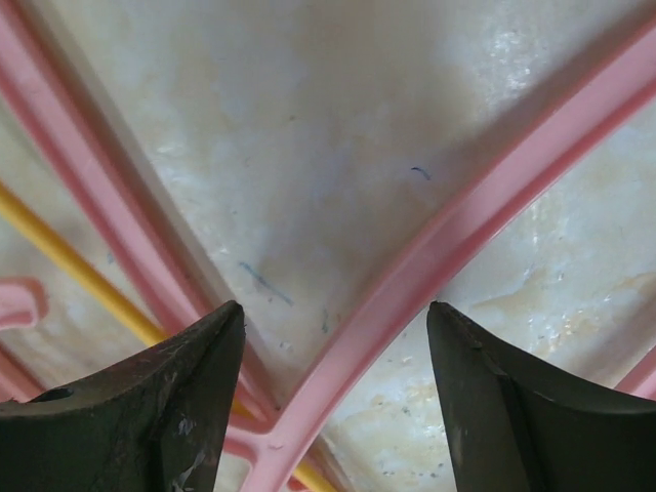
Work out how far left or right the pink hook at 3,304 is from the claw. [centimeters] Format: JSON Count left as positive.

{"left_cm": 10.5}

